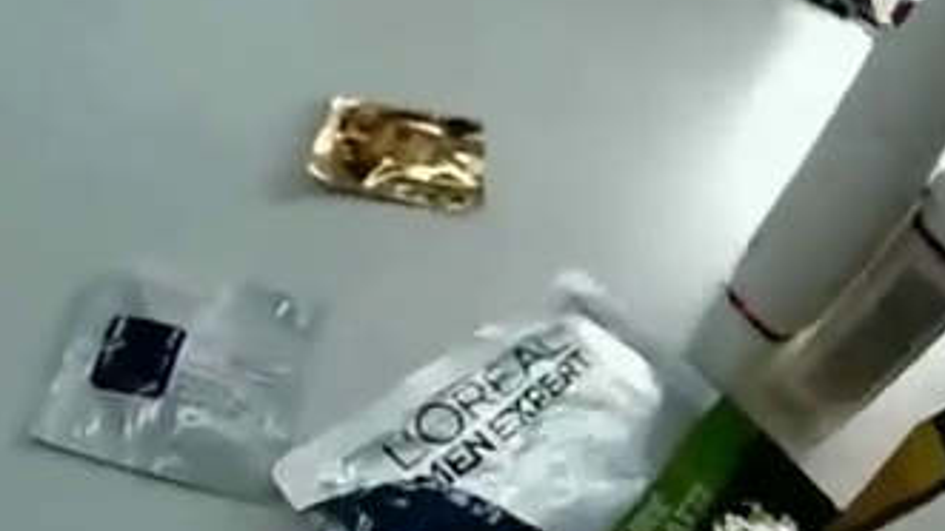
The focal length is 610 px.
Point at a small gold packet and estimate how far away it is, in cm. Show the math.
Location: (412, 158)
Opposite edges: (316, 139), (481, 169)
Apparent size = √((481 − 316)² + (169 − 139)²) = 168 px
Real size ≈ 6.3 cm
Distance = focal length × real size / apparent size = 610 × 6.3 / 168 = 22.9 cm
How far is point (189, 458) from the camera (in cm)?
12.7
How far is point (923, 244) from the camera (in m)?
0.118
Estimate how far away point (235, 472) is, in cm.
12.8
